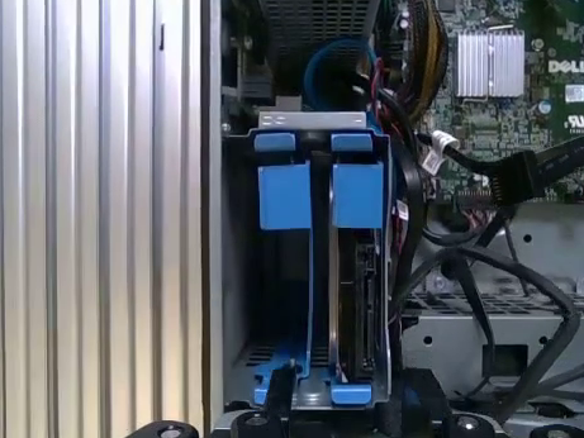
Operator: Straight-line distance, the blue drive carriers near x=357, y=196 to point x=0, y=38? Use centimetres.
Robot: 31.6 centimetres
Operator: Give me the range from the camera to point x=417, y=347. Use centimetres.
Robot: 25.9 centimetres
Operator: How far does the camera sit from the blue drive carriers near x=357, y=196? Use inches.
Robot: 8.0 inches
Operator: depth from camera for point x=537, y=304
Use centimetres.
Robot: 29.2 centimetres
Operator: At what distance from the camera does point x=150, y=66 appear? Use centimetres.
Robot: 36.8 centimetres
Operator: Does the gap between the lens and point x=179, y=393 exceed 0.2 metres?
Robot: Yes
